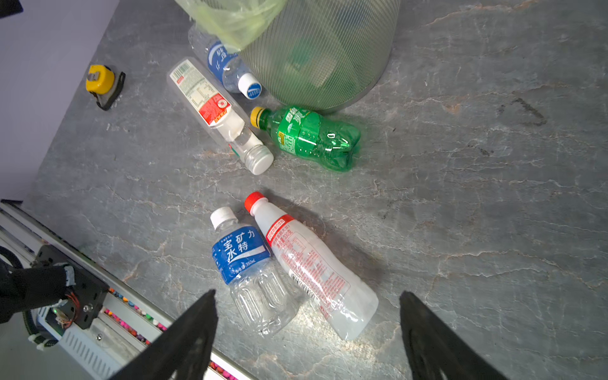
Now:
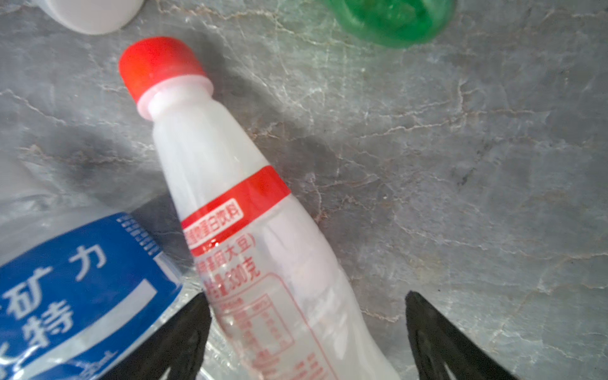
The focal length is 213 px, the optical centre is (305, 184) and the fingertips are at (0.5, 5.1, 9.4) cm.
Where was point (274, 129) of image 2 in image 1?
[307, 199]
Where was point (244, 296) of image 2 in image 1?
[288, 254]
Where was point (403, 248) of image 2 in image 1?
[362, 249]
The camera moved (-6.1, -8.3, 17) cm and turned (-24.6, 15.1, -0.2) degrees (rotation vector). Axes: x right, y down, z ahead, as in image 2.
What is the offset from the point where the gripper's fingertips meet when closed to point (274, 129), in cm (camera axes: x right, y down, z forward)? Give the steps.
Match in image 1: (307, 199)
Lens distortion: small
Corrected for the turn = (307, 199) rotated by (24.6, -15.1, 0.2) degrees = (247, 102)
Shift in x = 247 - 274 = -27 px
Pixels from centre = 247 - 305 = -58 px
Depth = (focal length × move right - pixels from centre × move ahead) / shift = (213 × (-6.1) - (-58) × 17) / (-27) = (-1299.3 - (-986)) / (-27) = -313.3 / (-27) = 11.6 cm
Right of the camera ≈ -1.7 cm
Down from the camera ≈ -2.8 cm
From the fingertips = (right, down, depth) - fingertips = (-1.7, -2.8, 11.6) - (0.5, 5.1, 9.4) = (-2.2, -7.9, 2.2) cm
Is that point where the fingertips would close? no
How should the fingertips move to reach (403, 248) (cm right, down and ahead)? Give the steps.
Match in image 1: (362, 249)
Lens distortion: small
Corrected for the turn = (362, 249) rotated by (24.6, -15.1, 0.2) degrees = (303, 154)
Shift in x = 303 - 403 = -100 px
Pixels from centre = 303 - 305 = -2 px
Depth = (focal length × move right - pixels from centre × move ahead) / shift = (213 × (-6.1) - (-2) × 17) / (-100) = (-1299.3 - (-34)) / (-100) = -1265.3 / (-100) = 12.7 cm
Right of the camera ≈ 5.8 cm
Down from the camera ≈ 3.5 cm
From the fingertips = (right, down, depth) - fingertips = (5.8, 3.5, 12.7) - (0.5, 5.1, 9.4) = (5.3, -1.6, 3.3) cm
Is that point where the fingertips would close? no
